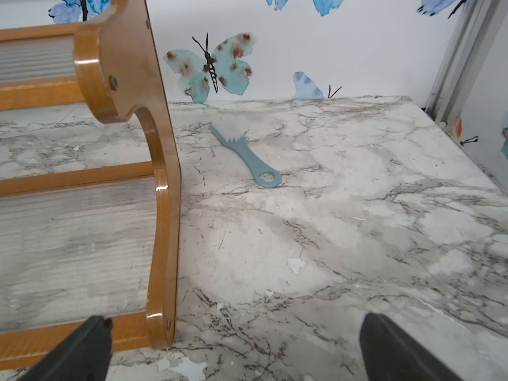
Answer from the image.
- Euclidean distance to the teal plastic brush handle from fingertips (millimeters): 277
